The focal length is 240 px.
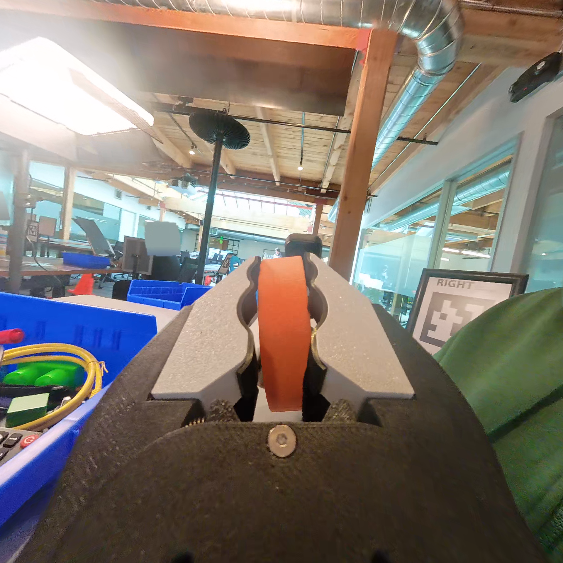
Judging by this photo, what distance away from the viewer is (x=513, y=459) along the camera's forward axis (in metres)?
0.200

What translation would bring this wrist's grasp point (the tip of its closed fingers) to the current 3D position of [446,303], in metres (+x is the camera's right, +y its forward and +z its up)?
(0.465, 0.513, -0.079)

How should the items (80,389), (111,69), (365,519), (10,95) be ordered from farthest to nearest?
(111,69) → (10,95) → (80,389) → (365,519)

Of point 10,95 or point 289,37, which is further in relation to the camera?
point 289,37

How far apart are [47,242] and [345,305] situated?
5.129 metres

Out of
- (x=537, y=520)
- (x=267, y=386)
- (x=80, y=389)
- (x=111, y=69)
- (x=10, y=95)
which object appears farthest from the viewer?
(x=111, y=69)

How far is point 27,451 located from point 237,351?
0.634 feet

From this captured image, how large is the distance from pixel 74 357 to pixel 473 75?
3885mm

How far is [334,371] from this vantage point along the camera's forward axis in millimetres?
68

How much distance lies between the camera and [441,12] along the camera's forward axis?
4.449ft

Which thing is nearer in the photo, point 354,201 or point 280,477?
point 280,477

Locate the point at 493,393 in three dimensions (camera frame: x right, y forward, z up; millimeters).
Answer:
(229, 255, -121)

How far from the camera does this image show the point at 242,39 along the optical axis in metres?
1.984

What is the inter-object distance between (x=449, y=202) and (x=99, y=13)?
3830 millimetres

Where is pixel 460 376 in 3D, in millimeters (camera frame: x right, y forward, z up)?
(235, 310, -124)

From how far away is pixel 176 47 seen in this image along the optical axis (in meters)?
2.050

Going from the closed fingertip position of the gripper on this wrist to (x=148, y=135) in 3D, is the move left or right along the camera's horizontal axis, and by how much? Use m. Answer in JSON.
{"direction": "left", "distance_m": 0.330}

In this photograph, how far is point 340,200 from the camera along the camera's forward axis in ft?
5.911

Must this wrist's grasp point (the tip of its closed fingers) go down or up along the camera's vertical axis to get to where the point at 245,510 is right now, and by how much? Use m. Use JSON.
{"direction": "down", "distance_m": 0.057}

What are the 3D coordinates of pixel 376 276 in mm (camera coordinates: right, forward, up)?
(1982, 4952, 95)

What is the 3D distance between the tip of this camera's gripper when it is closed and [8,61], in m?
0.665

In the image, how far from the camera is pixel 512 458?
0.201 meters

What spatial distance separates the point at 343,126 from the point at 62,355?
4.089 metres

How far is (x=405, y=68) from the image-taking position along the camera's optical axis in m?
2.592

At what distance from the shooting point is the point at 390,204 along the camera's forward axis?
4.551 metres

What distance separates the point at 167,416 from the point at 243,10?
90.11 inches

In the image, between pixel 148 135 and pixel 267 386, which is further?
pixel 148 135
